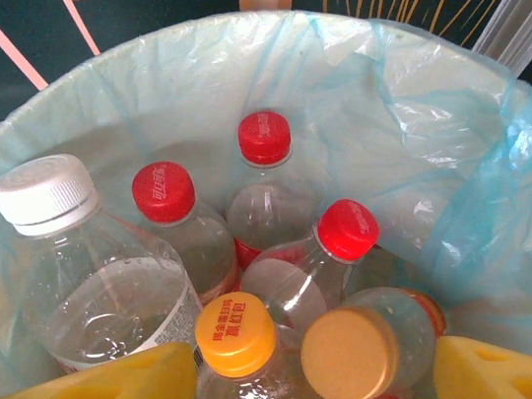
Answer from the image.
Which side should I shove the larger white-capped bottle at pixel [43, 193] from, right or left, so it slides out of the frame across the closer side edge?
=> right
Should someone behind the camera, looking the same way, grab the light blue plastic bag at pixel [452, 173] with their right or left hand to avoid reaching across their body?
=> right
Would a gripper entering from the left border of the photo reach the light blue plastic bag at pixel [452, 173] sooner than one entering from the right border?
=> no
